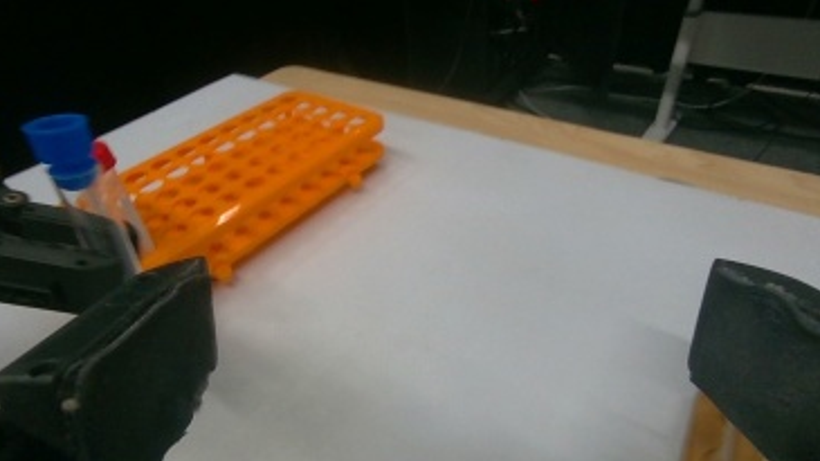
A straight line from the blue cap at (59, 140) to the orange rack at (225, 187) would be 0.204 m long.
The maximum extent of the blue cap at (59, 140) is roughly 0.025 m.
